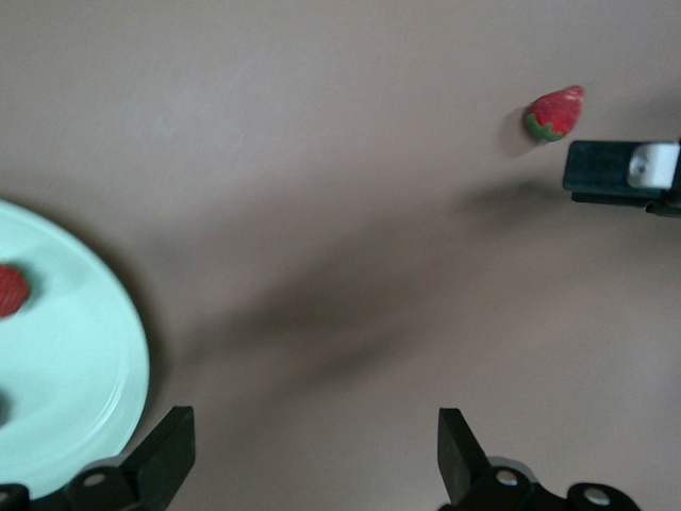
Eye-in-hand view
(1) Looking at this photo directly, which side of the picture is the red strawberry @ [551, 116] on, left or right?
Solution: right
(2) Sideways bump of the red strawberry @ [551, 116] with the gripper: leading edge is right or left, camera view?
Solution: right
